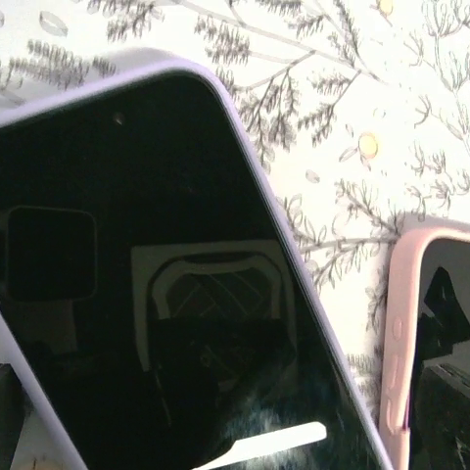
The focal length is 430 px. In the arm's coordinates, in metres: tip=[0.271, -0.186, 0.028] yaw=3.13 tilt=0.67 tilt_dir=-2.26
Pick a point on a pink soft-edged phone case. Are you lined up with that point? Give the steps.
Pink soft-edged phone case: pixel (407, 252)
Going straight down, the gripper lands at: (197, 373)
Error right in the picture ≈ 0.078 m
Error up in the picture ≈ 0.030 m
Picture right, in the arm's axes = (cos(yaw), sin(yaw)) = (cos(3.13), sin(3.13)) = (-1.000, 0.012)
Picture up, in the arm's axes = (-sin(yaw), cos(yaw)) = (-0.012, -1.000)
Move = error right × picture right + error up × picture up = 0.078 × (-1.000, 0.012) + 0.030 × (-0.012, -1.000) = (-0.078, -0.029) m
New position = tip + move = (0.271, -0.186) + (-0.078, -0.029) = (0.193, -0.215) m
Length of the move = √((-0.078)² + (-0.029)²) = 0.083 m
Lined up (within 0.02 m)? 0.083 ≥ 0.02, so no
